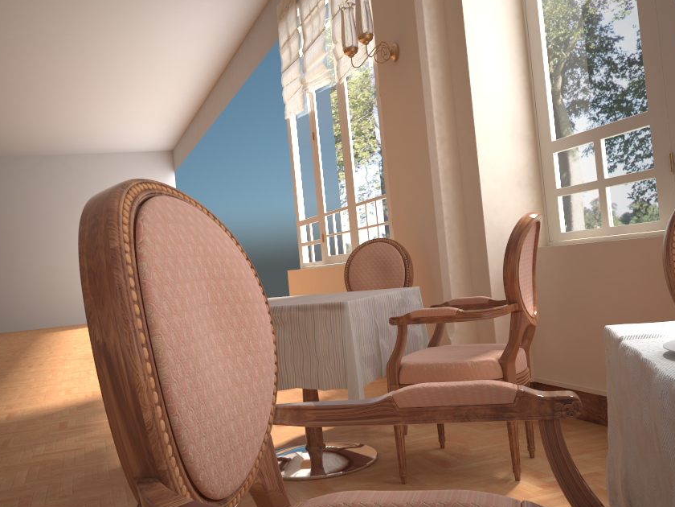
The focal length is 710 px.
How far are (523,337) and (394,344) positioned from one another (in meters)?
0.49

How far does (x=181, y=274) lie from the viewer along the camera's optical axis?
77cm

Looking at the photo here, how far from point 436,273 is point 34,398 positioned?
350cm

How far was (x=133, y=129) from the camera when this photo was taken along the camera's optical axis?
14.7 m

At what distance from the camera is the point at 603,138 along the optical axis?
126 inches

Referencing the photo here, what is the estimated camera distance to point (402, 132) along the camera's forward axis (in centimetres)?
397

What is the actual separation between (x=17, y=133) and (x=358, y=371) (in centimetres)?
1344

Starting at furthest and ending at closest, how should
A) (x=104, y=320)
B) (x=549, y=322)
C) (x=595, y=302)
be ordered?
(x=549, y=322)
(x=595, y=302)
(x=104, y=320)

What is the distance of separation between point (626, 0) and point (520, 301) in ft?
4.82

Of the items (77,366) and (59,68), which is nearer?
(77,366)

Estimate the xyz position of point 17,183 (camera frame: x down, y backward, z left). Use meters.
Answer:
(-1.60, -16.23, 7.37)

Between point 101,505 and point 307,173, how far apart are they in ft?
16.4

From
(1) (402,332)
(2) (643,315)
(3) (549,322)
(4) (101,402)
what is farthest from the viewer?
(4) (101,402)

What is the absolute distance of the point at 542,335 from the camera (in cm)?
350

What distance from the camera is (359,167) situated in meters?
5.94

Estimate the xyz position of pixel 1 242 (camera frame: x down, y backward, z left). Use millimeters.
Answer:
(-247, -16049, 7651)

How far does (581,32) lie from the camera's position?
329 cm

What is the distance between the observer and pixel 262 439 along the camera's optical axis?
0.92 meters

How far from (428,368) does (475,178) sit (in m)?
1.36

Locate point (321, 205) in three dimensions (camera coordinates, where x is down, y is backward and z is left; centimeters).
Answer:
(-46, -692, 16)

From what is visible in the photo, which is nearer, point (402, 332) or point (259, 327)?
point (259, 327)

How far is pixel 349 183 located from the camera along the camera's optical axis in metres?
6.15

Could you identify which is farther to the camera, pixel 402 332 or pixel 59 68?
pixel 59 68
